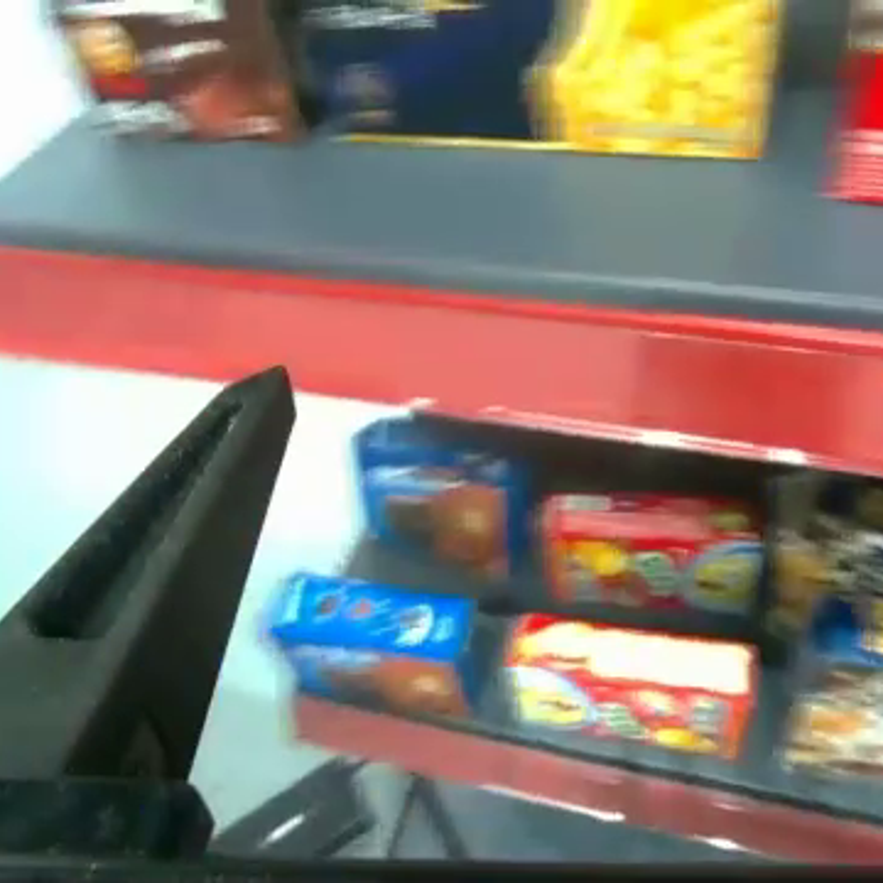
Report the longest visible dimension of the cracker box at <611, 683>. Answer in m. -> Taking its longest dimension, the cracker box at <611, 683> measures about 0.163 m.
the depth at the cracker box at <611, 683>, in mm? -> The cracker box at <611, 683> sits 534 mm from the camera.
